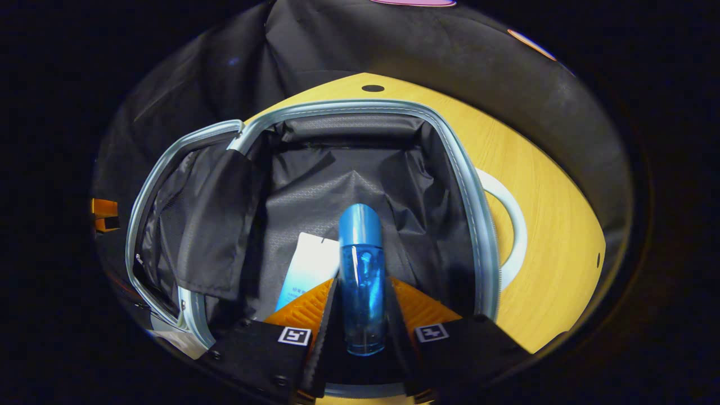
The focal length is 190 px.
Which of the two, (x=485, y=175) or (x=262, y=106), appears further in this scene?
(x=262, y=106)

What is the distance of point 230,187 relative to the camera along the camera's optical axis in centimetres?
14.0

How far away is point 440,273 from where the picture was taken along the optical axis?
0.137m

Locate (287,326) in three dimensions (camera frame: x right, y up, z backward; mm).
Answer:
(-32, -60, -61)

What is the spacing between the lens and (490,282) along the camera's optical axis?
8.4cm

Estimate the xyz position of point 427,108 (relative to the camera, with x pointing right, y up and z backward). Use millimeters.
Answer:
(83, 141, -175)

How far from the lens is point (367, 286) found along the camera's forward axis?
0.362 feet

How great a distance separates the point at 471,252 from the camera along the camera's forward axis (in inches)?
4.29

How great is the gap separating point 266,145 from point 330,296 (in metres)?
0.212

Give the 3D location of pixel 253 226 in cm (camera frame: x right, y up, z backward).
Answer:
(-11.1, -1.9, -16.6)

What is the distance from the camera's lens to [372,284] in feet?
0.366

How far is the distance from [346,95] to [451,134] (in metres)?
0.327

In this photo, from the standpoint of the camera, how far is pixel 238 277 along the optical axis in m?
0.131

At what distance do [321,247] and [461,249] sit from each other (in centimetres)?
12.0

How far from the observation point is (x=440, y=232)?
15.0 cm

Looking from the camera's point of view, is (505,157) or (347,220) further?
(505,157)

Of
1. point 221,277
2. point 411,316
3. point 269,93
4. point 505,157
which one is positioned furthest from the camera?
point 269,93

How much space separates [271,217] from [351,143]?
0.482 feet

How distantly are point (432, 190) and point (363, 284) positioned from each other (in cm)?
12.6

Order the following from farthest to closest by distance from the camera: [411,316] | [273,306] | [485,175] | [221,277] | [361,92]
[361,92] > [485,175] > [273,306] > [221,277] > [411,316]

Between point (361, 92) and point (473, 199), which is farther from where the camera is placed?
point (361, 92)

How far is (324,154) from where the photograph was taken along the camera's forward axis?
0.229 m

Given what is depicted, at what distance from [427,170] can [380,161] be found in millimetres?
60
